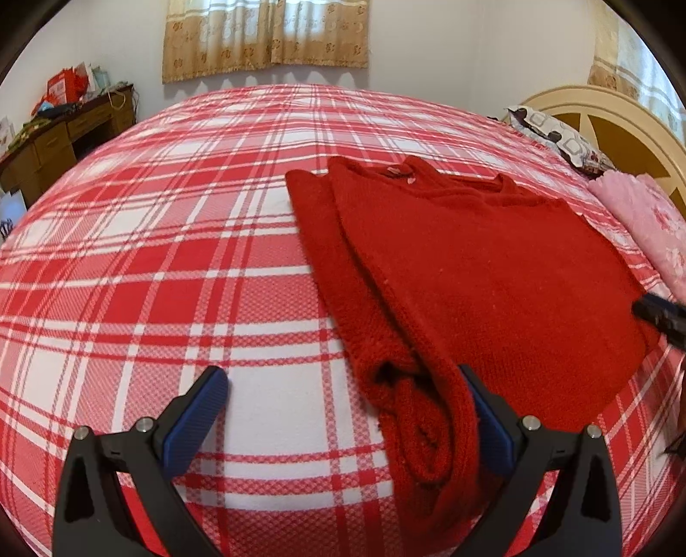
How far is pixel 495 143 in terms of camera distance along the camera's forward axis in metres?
0.511

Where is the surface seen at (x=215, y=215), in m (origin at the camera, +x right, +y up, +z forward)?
(-0.096, 0.049, 0.182)

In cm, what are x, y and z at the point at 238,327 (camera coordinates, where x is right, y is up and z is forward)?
(-5.1, -2.3, 12.0)

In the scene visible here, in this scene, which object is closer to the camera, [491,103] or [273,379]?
[273,379]

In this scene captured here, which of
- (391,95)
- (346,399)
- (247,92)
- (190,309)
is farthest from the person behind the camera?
(391,95)

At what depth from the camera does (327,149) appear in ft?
0.926

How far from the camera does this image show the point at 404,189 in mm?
211

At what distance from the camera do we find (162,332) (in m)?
0.111

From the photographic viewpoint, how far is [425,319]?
0.347 feet

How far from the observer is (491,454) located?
0.208 feet

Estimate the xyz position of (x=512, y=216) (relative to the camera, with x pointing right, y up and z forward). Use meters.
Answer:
(0.168, 0.064, 0.221)

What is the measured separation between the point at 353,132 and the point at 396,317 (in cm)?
34.2

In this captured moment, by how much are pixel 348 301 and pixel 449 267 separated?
0.209ft

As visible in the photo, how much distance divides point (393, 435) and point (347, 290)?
0.066 m

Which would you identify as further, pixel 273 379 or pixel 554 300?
pixel 554 300

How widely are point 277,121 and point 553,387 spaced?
47.2cm

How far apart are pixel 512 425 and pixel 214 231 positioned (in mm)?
195

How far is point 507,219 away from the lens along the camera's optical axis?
21.2 centimetres

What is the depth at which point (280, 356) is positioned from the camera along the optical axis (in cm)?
11.3

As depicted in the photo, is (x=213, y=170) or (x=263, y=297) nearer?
(x=263, y=297)

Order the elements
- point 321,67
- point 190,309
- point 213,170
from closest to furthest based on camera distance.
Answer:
point 190,309 < point 213,170 < point 321,67

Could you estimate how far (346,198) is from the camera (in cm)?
16.4

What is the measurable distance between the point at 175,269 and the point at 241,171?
13.8 centimetres
